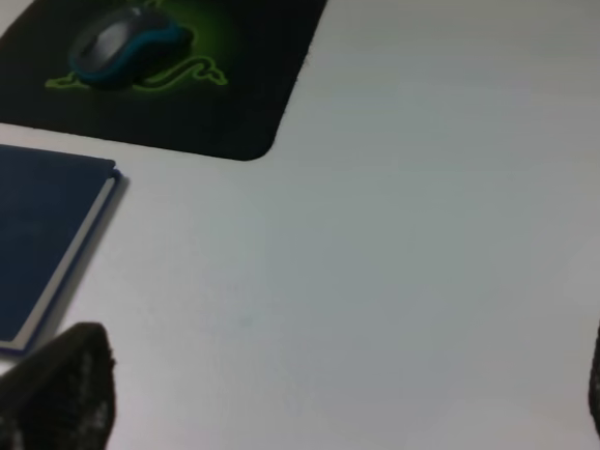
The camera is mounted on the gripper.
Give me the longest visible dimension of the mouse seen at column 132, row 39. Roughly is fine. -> 9 cm
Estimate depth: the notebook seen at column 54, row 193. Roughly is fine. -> 45 cm
